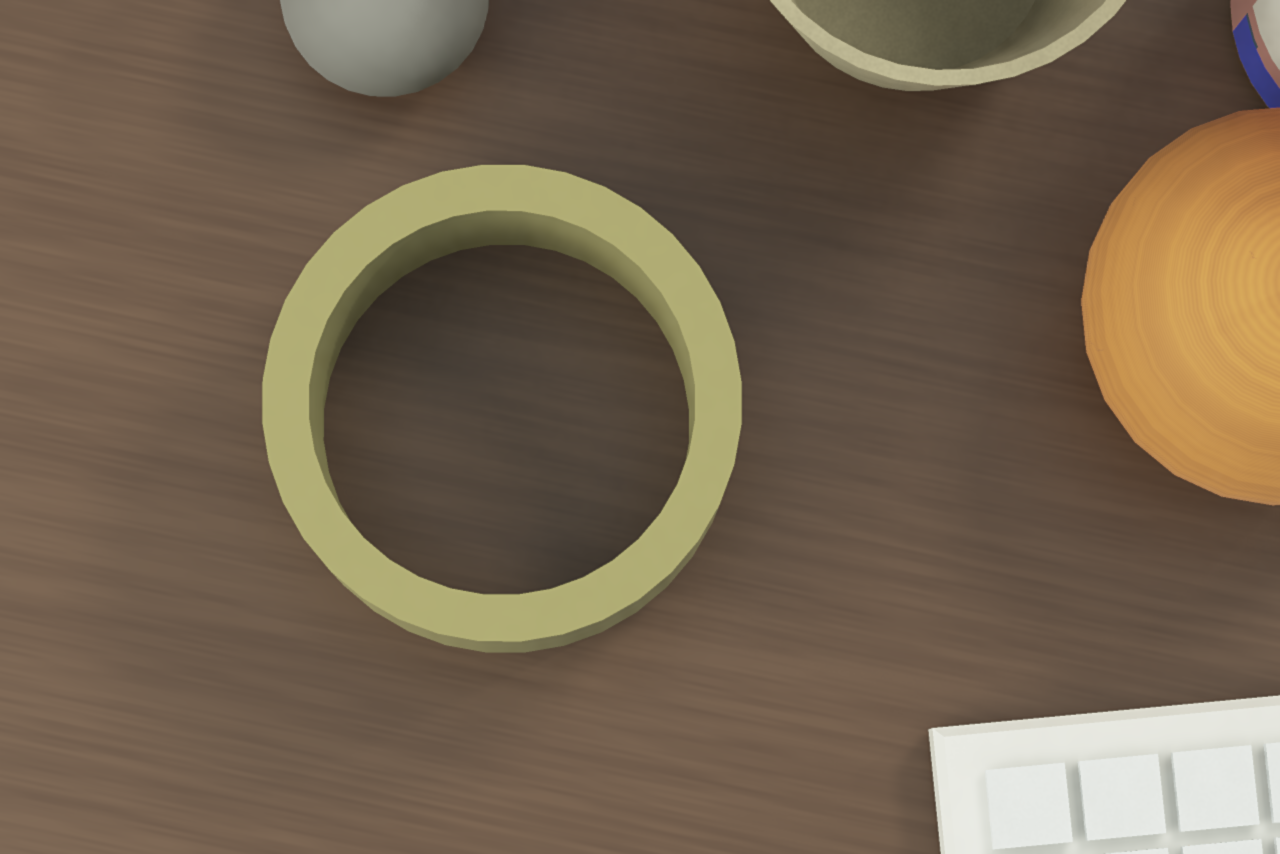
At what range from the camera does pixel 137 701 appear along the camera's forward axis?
2.887 ft

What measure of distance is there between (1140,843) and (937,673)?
5.5cm

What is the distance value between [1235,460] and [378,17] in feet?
0.63

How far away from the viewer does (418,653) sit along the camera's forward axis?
882 mm

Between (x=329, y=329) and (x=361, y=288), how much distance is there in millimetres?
13

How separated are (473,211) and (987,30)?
0.12 meters

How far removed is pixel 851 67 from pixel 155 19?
6.07 inches

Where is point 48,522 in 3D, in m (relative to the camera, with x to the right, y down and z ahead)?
(-0.122, 0.020, 0.883)

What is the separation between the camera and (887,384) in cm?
88.8

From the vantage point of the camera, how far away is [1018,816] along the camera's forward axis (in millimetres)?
863

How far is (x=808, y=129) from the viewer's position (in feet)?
2.93

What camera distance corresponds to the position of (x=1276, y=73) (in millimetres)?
868

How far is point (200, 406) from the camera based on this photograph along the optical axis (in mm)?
886

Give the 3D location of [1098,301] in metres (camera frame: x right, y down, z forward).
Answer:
(0.090, -0.025, 0.843)

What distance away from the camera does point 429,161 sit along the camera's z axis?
0.89 meters

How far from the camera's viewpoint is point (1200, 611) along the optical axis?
2.903 feet

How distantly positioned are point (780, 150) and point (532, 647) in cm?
11.7

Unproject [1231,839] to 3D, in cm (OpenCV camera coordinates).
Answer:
(12.0, 8.4, 86.6)
